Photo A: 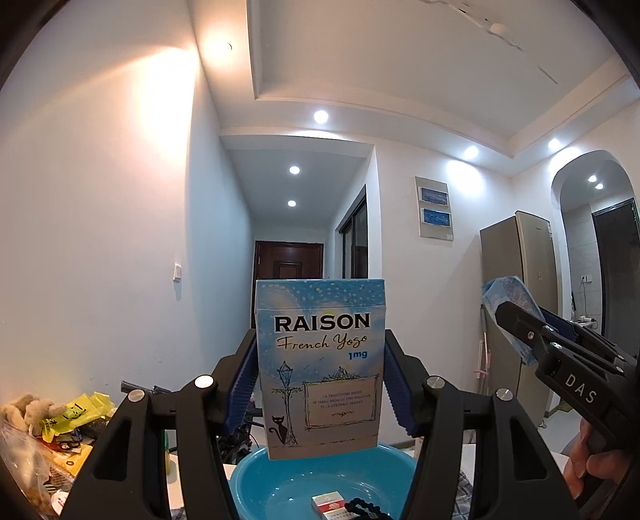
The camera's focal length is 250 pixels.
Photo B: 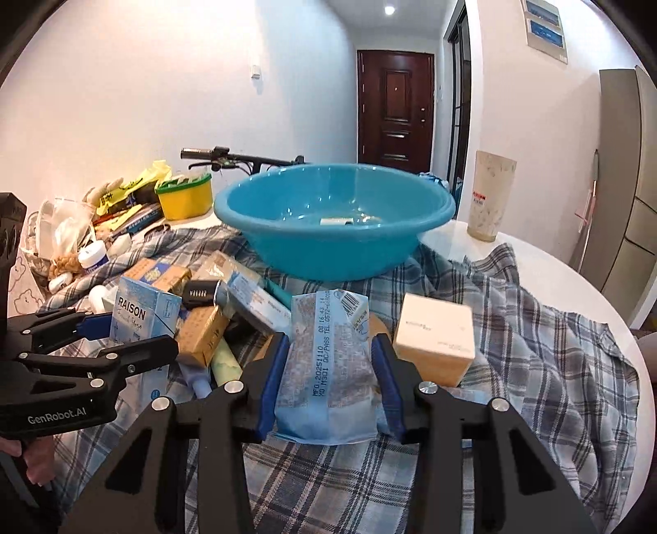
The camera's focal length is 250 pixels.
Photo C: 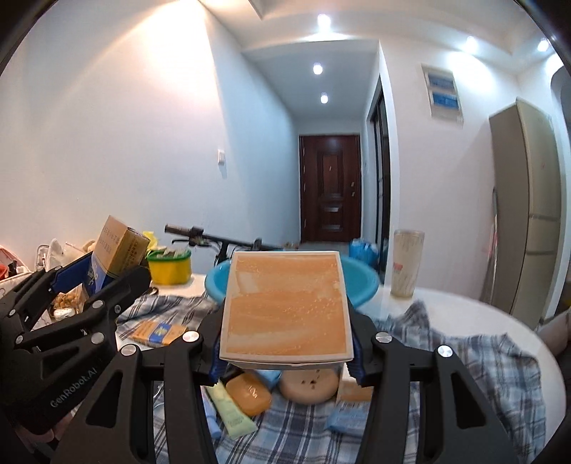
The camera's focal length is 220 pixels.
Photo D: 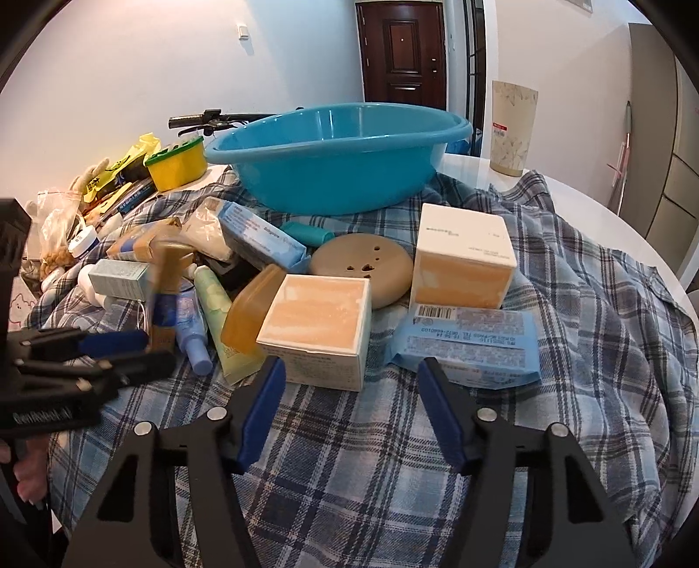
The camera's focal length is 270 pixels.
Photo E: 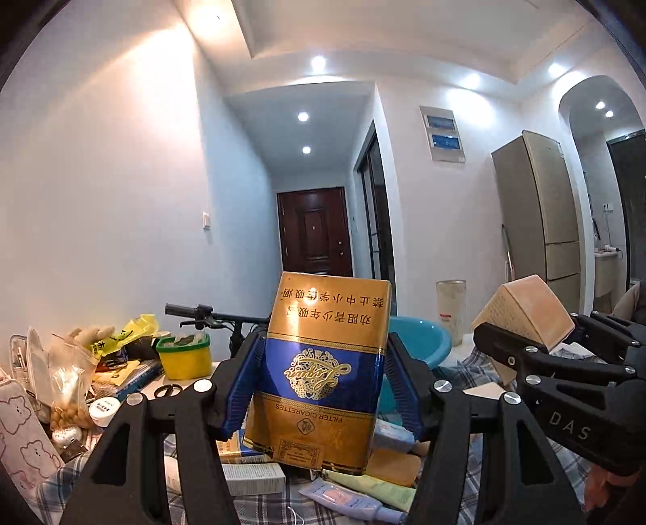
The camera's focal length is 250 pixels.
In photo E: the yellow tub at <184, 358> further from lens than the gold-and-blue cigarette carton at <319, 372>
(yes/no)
yes
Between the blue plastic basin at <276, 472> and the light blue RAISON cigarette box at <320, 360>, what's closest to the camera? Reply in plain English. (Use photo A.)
The light blue RAISON cigarette box is nearer.
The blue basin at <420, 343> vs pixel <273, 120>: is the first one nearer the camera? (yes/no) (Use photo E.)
yes
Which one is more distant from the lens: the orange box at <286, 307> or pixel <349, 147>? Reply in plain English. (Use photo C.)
Probably pixel <349, 147>.
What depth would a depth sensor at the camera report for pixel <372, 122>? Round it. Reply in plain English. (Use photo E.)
Estimated at 6ft.
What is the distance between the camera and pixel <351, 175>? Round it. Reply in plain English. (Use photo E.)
12ft from the camera.
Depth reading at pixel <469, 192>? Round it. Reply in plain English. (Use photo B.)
I'd estimate 5ft.
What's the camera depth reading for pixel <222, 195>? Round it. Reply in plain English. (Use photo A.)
7ft from the camera.
